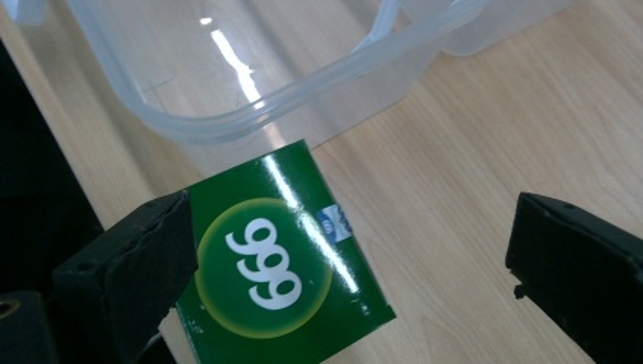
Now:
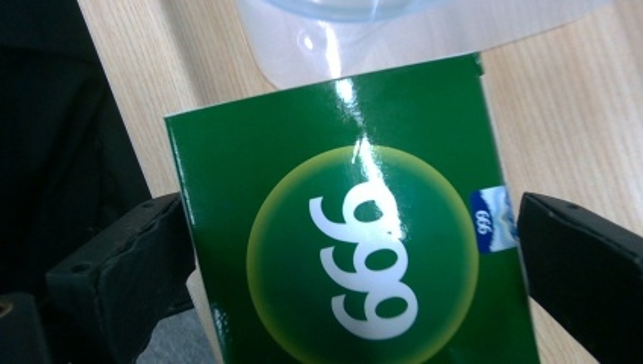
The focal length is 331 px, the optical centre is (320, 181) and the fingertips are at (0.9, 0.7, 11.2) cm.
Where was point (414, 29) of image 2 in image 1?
[295, 124]
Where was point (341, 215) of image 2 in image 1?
[245, 240]
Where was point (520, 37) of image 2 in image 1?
[371, 114]
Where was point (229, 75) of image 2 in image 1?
[178, 181]
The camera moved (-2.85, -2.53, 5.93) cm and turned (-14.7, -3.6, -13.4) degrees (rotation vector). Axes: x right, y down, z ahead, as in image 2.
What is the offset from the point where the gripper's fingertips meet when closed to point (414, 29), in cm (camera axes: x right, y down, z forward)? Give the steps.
Match in image 1: (295, 124)
Lens distortion: small
With the camera's turn undone = (295, 124) rotated by (14.7, 3.6, 13.4) degrees = (340, 29)
Parallax in x = 340 − 414 = -74 px
Pixels from centre = 340 − 320 = 20 px
Depth = (focal length × move right − pixels from centre × move ahead) / parallax = (331 × (-2.85) − 20 × 5.93) / (-74) = (-943.35 − 118.6) / (-74) = -1061.95 / (-74) = 14.4 cm
Right of the camera = (x − centre x) × depth / focal length = (414 − 320) × 14.4 / 331 = 4.1 cm
Down from the camera = (y − centre y) × depth / focal length = (29 − 181) × 14.4 / 331 = -6.6 cm
From the fingertips = (right, down, depth) − fingertips = (4.1, -6.6, 14.4) − (0.9, 0.7, 11.2) = (3.2, -7.3, 3.2) cm
Would the fingertips close on that exact spot? no
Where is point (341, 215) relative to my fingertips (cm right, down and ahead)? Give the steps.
Match in image 1: (245, 240)
Lens distortion: small
With the camera's turn undone = (245, 240) rotated by (14.7, 3.6, 13.4) degrees = (265, 139)
Parallax in x = 265 − 341 = -76 px
Pixels from centre = 265 − 320 = -55 px
Depth = (focal length × move right − pixels from centre × move ahead) / parallax = (331 × (-2.85) − (-55) × 5.93) / (-76) = (-943.35 − (-326.15)) / (-76) = -617.2 / (-76) = 8.1 cm
Right of the camera = (x − centre x) × depth / focal length = (341 − 320) × 8.1 / 331 = 0.5 cm
Down from the camera = (y − centre y) × depth / focal length = (215 − 181) × 8.1 / 331 = 0.8 cm
From the fingertips = (right, down, depth) − fingertips = (0.5, 0.8, 8.1) − (0.9, 0.7, 11.2) = (-0.4, 0.1, -3.1) cm
Would the fingertips close on that exact spot? maybe
